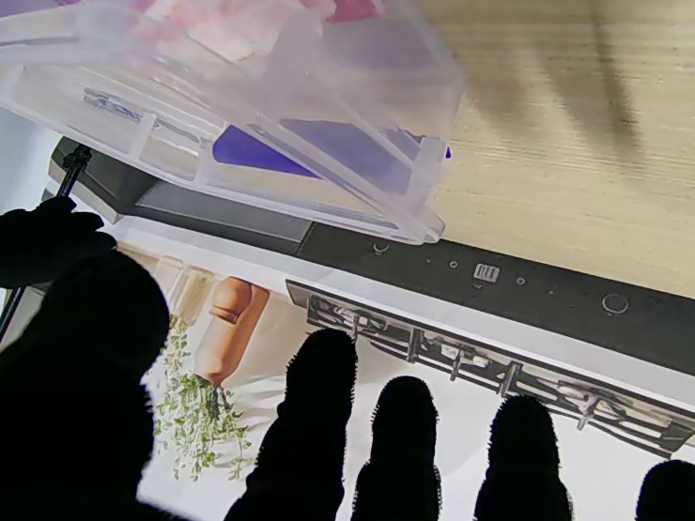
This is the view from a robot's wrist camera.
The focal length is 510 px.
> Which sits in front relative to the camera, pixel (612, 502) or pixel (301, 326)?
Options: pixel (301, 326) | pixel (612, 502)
pixel (612, 502)
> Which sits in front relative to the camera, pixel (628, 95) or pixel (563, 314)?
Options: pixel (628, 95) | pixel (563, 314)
pixel (628, 95)
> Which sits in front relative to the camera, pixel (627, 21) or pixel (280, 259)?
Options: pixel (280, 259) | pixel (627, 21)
pixel (627, 21)
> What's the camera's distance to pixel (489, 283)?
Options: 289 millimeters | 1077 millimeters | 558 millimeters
558 millimeters
